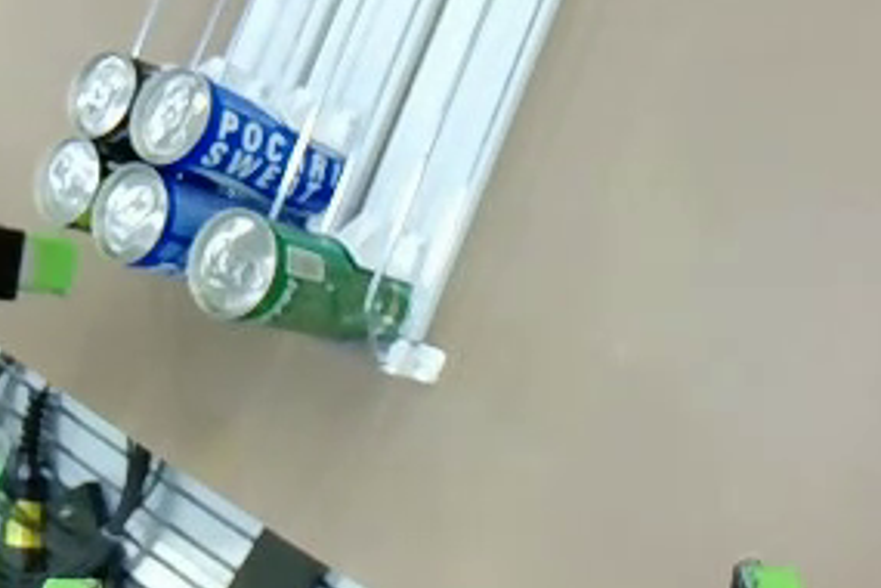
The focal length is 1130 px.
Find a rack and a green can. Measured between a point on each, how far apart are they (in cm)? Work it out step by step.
Rack: at (397, 4), depth ≈ 67.0 cm
Green can: at (267, 273), depth ≈ 51.1 cm
Gap across the image ≈ 16.6 cm
Depth gap = 67.0 - 51.1 = 15.9 cm
Total distance = sqrt(gap across the image^2 + depth gap^2) = sqrt(16.6^2 + 15.9^2) = 23.0 cm
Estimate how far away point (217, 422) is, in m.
0.683
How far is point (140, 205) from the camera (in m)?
0.552
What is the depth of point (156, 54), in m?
0.767
